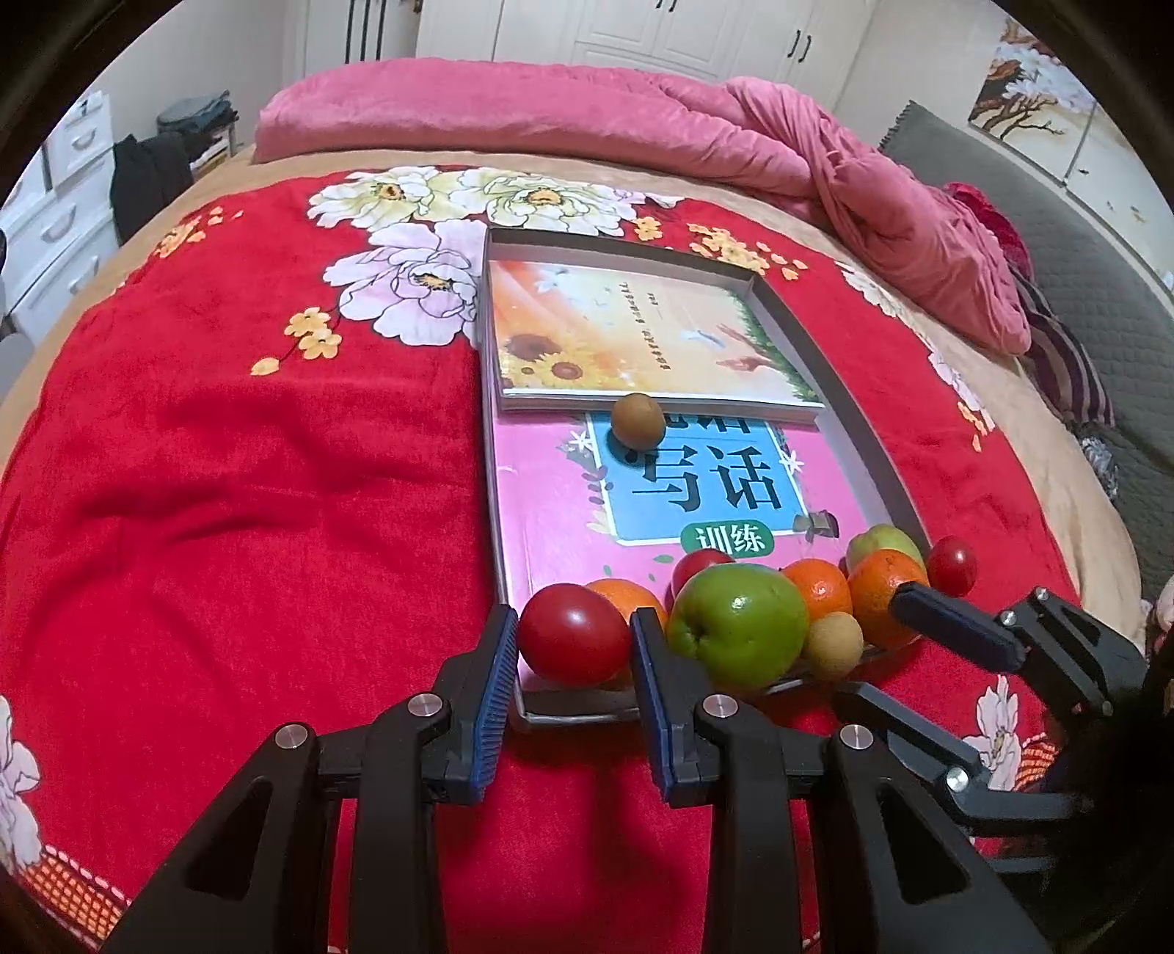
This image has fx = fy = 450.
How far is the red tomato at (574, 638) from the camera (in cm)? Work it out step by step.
Actual size ≈ 2.7 cm
Edge pixels: (574, 584), (574, 687)
Size in the image = 687 - 584 = 103 px
Depth = focal length · actual size / size in the image = 450 · 2.7 / 103 = 11.8 cm
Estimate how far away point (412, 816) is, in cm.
5.1
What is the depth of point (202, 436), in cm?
16.3
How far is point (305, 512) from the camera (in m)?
0.173
